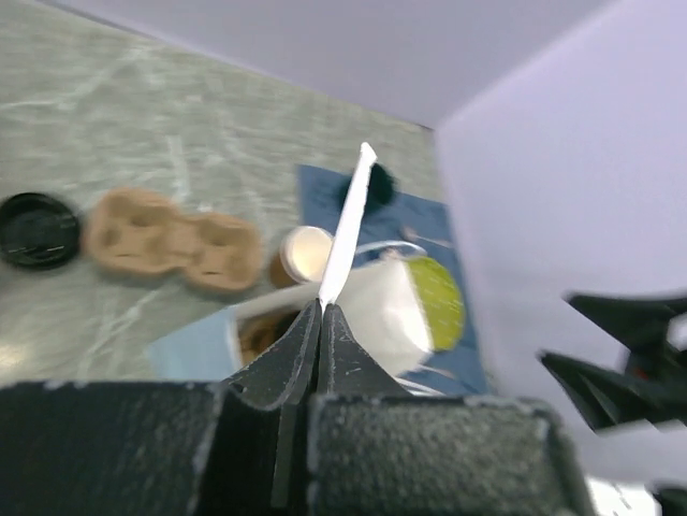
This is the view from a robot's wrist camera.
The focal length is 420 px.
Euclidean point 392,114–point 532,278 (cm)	50.1
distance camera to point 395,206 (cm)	91.4
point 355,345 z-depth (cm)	10.1
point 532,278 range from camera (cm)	89.9
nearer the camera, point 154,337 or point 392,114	point 154,337
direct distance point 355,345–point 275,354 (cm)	1.9
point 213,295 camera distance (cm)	60.8
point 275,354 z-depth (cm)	9.5
